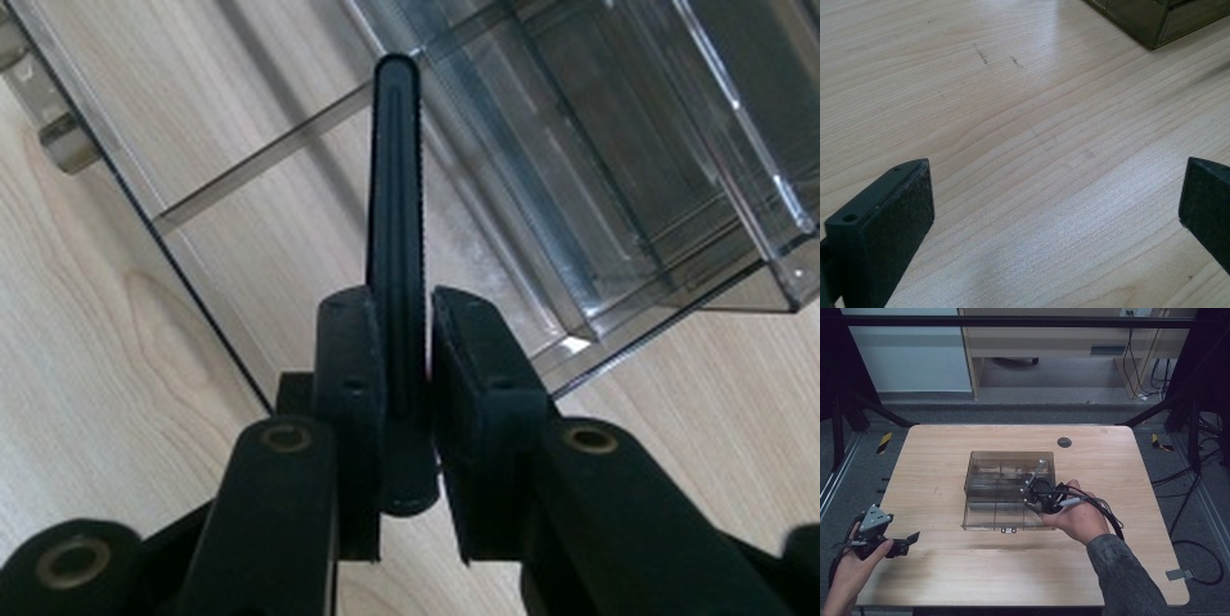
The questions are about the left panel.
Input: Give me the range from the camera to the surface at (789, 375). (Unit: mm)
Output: 249 millimetres
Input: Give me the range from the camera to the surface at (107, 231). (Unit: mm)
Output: 194 millimetres
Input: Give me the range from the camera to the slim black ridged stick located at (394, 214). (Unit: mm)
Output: 93 millimetres
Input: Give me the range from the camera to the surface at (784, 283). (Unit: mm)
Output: 126 millimetres
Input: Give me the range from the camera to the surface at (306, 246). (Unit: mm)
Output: 209 millimetres
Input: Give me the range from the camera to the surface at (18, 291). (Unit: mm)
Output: 189 millimetres
